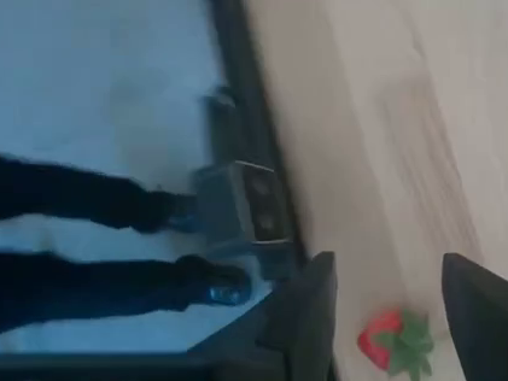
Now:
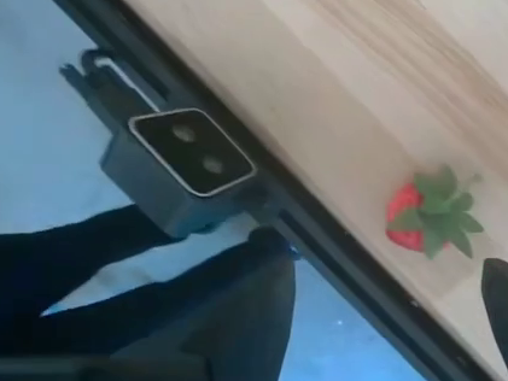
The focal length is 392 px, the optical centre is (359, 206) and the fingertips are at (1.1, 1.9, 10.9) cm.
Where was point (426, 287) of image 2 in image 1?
out of view
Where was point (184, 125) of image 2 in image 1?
[262, 182]
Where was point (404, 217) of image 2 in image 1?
[381, 336]
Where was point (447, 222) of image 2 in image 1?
[411, 356]
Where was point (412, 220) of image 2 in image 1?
[386, 341]
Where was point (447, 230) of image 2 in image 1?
[409, 362]
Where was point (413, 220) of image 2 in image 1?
[387, 341]
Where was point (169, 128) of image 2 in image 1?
[252, 178]
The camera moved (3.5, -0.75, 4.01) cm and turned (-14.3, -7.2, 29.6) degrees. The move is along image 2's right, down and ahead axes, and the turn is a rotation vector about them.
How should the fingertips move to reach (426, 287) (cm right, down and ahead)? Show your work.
In image 1: out of view, so can't triangulate
Depth ~ 19.2 cm
Right of the camera = (x - centre x) * depth / focal length = (426 - 359) * 19.2 / 392 = 3.3 cm
Down from the camera = (y - centre y) * depth / focal length = (287 - 206) * 19.2 / 392 = 4.0 cm
From the fingertips = (right, down, depth) - fingertips = (3.3, 4.0, 19.2) - (1.1, 1.9, 10.9) = (2.2, 2.1, 8.3) cm
Between the fingers? no
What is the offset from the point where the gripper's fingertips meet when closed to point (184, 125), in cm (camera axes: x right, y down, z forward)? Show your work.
In image 1: (262, 182)
Lens distortion: small
Corrected for the turn = (262, 182) rotated by (14.3, 7.2, -29.6) degrees = (285, 127)
Parallax in x = 285 - 184 = 101 px
Pixels from centre = 285 - 359 = -74 px
Depth = (focal length * move right - pixels from centre * move ahead) / parallax = (392 * 3.5 - (-74) * 4.01) / 101 = (1372 - (-296.74)) / 101 = 1668.74 / 101 = 16.5 cm
Right of the camera = (x - centre x) * depth / focal length = (184 - 359) * 16.5 / 392 = -7.4 cm
Down from the camera = (y - centre y) * depth / focal length = (125 - 206) * 16.5 / 392 = -3.4 cm
From the fingertips = (right, down, depth) - fingertips = (-7.4, -3.4, 16.5) - (1.1, 1.9, 10.9) = (-8.5, -5.3, 5.6) cm
Between the fingers? no
